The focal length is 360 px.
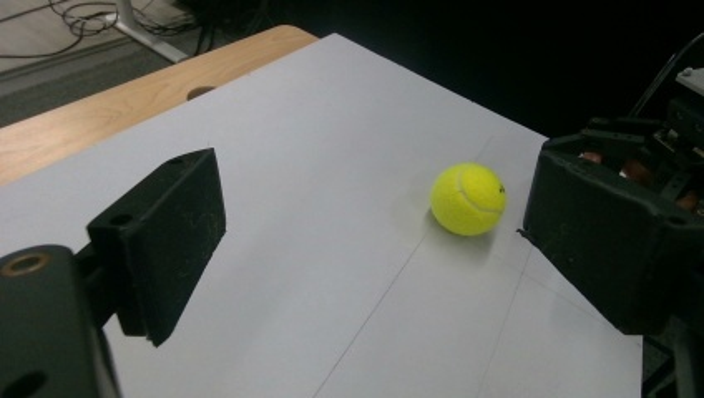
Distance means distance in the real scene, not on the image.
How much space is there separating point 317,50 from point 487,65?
689mm

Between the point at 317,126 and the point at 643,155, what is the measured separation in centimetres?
31.7

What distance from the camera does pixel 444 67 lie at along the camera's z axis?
45.10 inches

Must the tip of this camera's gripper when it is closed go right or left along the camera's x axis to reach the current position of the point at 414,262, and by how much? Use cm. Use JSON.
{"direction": "right", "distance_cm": 5.1}

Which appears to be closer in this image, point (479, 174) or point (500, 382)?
point (500, 382)

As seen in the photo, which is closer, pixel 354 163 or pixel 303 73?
pixel 354 163

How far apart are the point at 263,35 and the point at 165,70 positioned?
0.600 ft

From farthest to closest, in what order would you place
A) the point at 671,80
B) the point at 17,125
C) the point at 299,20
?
the point at 299,20
the point at 671,80
the point at 17,125

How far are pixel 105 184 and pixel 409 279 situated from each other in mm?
275

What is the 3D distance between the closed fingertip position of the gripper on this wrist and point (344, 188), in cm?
25.5

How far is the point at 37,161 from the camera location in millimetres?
339

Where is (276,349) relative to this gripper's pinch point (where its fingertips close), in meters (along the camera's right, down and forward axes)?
(-0.056, 0.108, 0.140)

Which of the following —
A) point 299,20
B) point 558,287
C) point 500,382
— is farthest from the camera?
point 299,20

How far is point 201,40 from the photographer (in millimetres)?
1755

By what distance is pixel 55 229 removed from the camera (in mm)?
274

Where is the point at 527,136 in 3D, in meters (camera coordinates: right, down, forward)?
(0.242, -0.086, 0.496)

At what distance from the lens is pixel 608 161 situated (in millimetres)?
323

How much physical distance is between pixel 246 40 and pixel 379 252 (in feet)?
1.428

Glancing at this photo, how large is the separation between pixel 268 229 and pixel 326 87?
0.248 meters

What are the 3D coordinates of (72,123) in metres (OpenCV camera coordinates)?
(-0.298, -0.081, 0.380)

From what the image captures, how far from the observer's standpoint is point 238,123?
0.399m

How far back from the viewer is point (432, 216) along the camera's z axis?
0.360m

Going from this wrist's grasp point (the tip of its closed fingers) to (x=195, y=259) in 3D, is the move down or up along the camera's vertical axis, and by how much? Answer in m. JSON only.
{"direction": "down", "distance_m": 0.019}

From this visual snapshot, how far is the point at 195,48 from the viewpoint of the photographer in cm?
171.8

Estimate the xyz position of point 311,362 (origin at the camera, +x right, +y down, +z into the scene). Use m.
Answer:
(-0.028, 0.112, 0.246)

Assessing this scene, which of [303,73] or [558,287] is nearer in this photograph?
[558,287]

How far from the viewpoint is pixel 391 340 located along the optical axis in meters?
0.267
